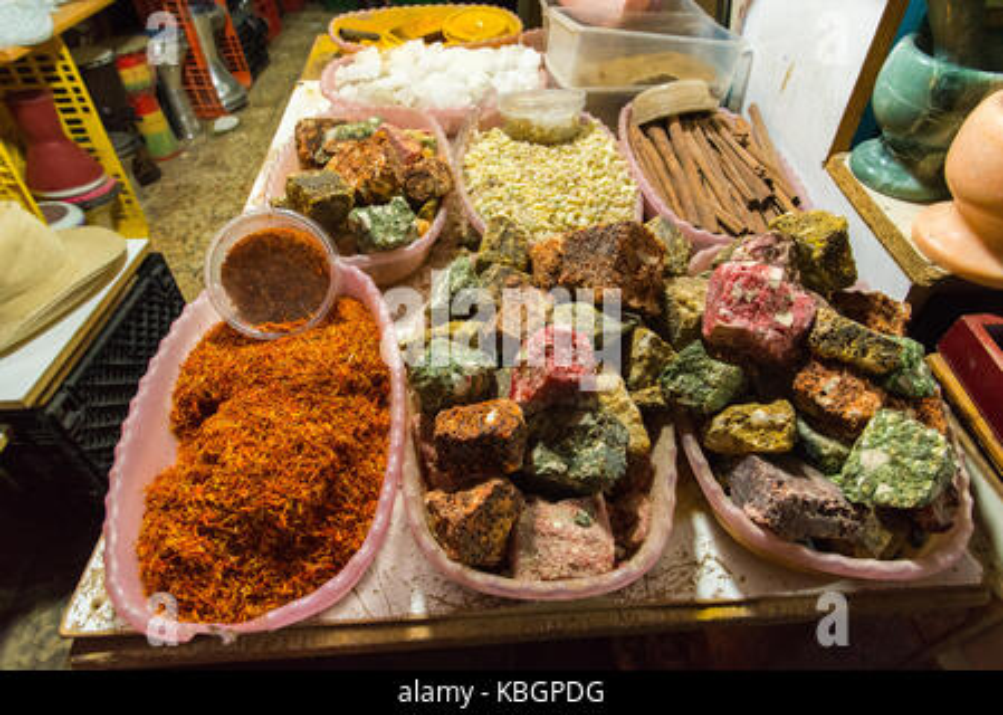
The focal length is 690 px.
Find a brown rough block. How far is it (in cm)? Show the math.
Pixel: (604, 262)
Endpoints: (530, 253), (662, 271)
Span in pixels = sqrt((662 - 530)^2 + (271 - 253)^2) = 133 px
True span ≈ 12.6 cm
Depth = focal length * true span / span in pixels = 690 * 12.6 / 133 = 65.4 cm
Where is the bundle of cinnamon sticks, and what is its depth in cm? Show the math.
Pixel: (715, 170)
Endpoints: (631, 130), (796, 208)
Span in pixels = sqrt((796 - 631)^2 + (208 - 130)^2) = 183 px
True span ≈ 24.3 cm
Depth = focal length * true span / span in pixels = 690 * 24.3 / 183 = 91.6 cm
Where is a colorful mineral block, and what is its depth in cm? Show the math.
Pixel: (789, 499)
Endpoints: (724, 472), (858, 528)
Span in pixels = sqrt((858 - 724)^2 + (528 - 472)^2) = 145 px
True span ≈ 11.3 cm
Depth = focal length * true span / span in pixels = 690 * 11.3 / 145 = 53.8 cm
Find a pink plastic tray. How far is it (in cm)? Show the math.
Pixel: (159, 454)
Endpoints: (110, 593), (387, 316)
Span in pixels = sqrt((387 - 110)^2 + (593 - 316)^2) = 392 px
True span ≈ 34.8 cm
Depth = focal length * true span / span in pixels = 690 * 34.8 / 392 = 61.3 cm
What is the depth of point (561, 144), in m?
0.964
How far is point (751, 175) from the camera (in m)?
0.916
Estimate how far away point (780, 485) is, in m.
0.541
